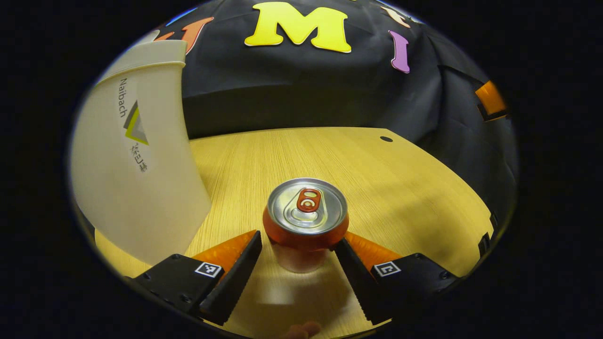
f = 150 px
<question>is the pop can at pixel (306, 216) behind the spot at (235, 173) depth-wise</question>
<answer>No</answer>
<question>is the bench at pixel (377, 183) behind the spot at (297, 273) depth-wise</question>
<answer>Yes</answer>
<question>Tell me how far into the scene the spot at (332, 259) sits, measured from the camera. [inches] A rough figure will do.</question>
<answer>6in</answer>
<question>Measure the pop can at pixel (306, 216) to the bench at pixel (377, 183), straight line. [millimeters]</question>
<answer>237mm</answer>
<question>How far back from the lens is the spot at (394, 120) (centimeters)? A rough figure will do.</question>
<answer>56cm</answer>
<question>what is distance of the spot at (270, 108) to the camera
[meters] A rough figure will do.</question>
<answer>0.44m</answer>
